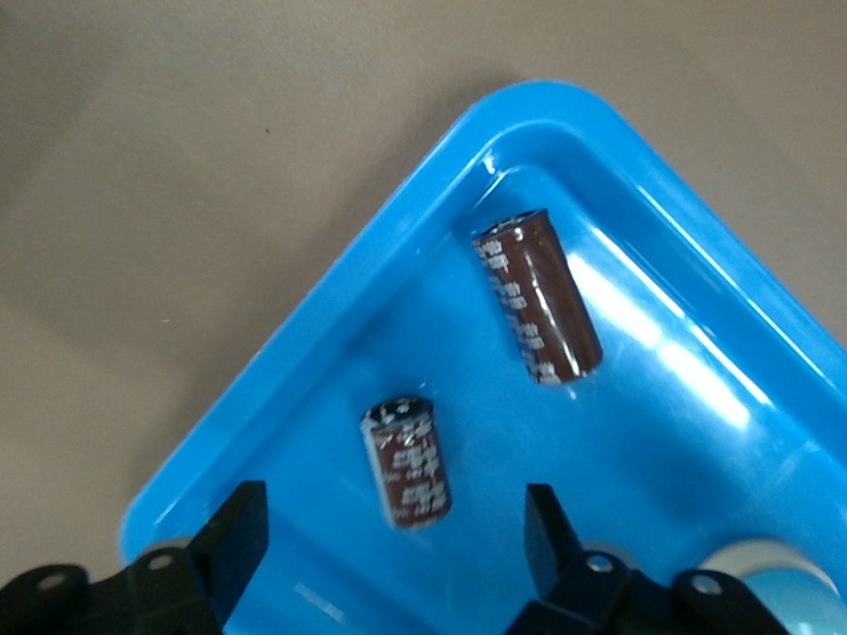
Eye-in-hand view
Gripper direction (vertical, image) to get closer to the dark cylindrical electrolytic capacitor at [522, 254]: up.
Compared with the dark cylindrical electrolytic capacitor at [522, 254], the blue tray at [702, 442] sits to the right in the photo.
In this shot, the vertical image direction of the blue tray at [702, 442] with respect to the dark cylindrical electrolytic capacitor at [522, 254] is down.
